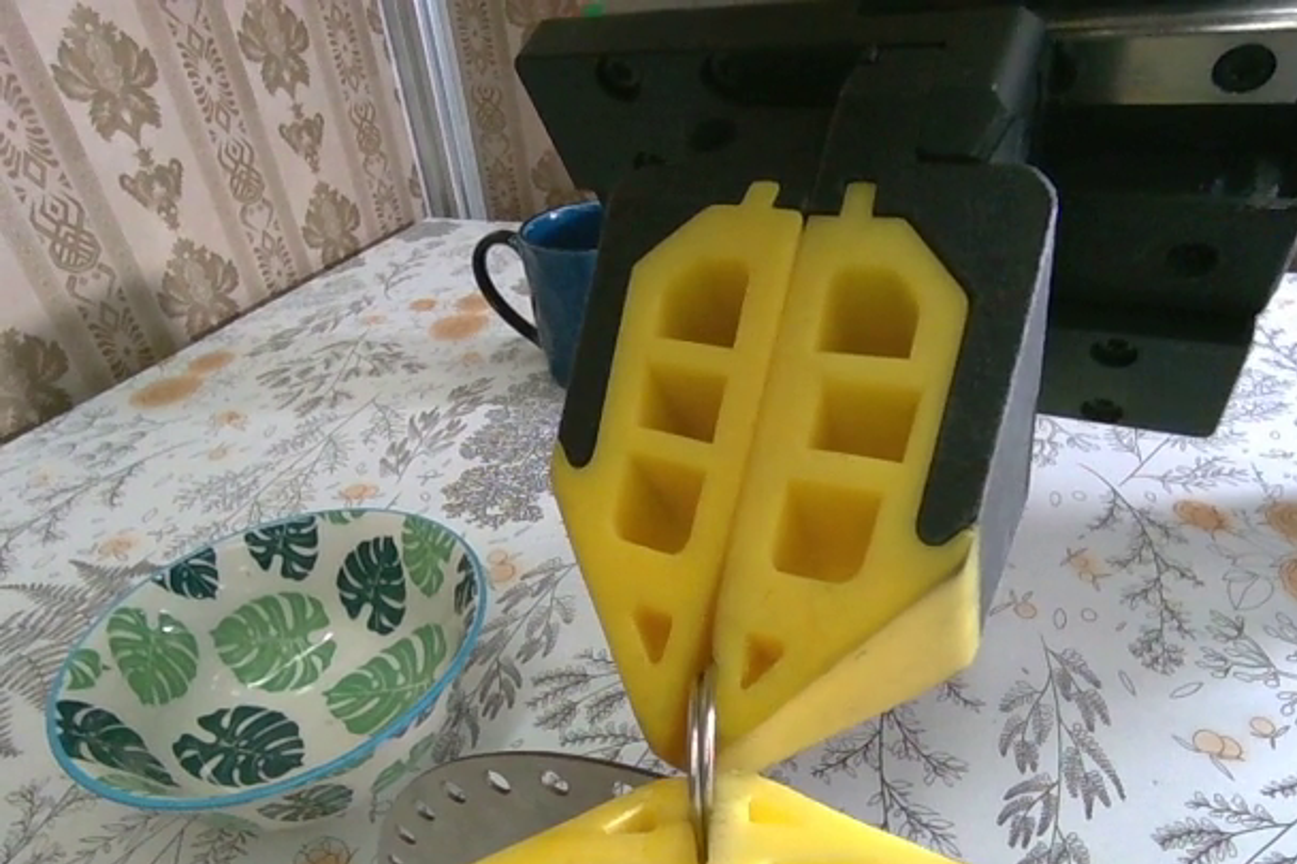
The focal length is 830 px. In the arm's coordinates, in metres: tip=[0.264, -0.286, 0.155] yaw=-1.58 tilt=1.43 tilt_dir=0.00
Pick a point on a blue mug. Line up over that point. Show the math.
Blue mug: pixel (570, 265)
Spot straight below the gripper: (705, 817)
Error right in the picture ≈ -0.066 m
Error up in the picture ≈ 0.356 m
Picture right, in the arm's axes = (cos(yaw), sin(yaw)) = (cos(-1.58), sin(-1.58)) = (-0.009, -1.000)
Picture up, in the arm's axes = (-sin(yaw), cos(yaw)) = (1.000, -0.009)
Move = error right × picture right + error up × picture up = -0.066 × (-0.009, -1.000) + 0.356 × (1.000, -0.009) = (0.357, 0.063) m
Goal = tip + move = (0.264, -0.286) + (0.357, 0.063) = (0.621, -0.223) m
Distance to move = √(0.357² + 0.063²) = 0.363 m
Lined up already (within 0.02 m)? 0.363 ≥ 0.02, so no
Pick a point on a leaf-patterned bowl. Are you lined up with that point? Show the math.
Leaf-patterned bowl: pixel (263, 683)
Spot straight below the gripper: (705, 817)
Error right in the picture ≈ -0.161 m
Error up in the picture ≈ 0.147 m
Picture right, in the arm's axes = (cos(yaw), sin(yaw)) = (cos(-1.58), sin(-1.58)) = (-0.009, -1.000)
Picture up, in the arm's axes = (-sin(yaw), cos(yaw)) = (1.000, -0.009)
Move = error right × picture right + error up × picture up = -0.161 × (-0.009, -1.000) + 0.147 × (1.000, -0.009) = (0.148, 0.160) m
Goal = tip + move = (0.264, -0.286) + (0.148, 0.160) = (0.412, -0.126) m
Distance to move = √(0.148² + 0.160²) = 0.218 m
Lined up (within 0.02 m)? 0.218 ≥ 0.02, so no
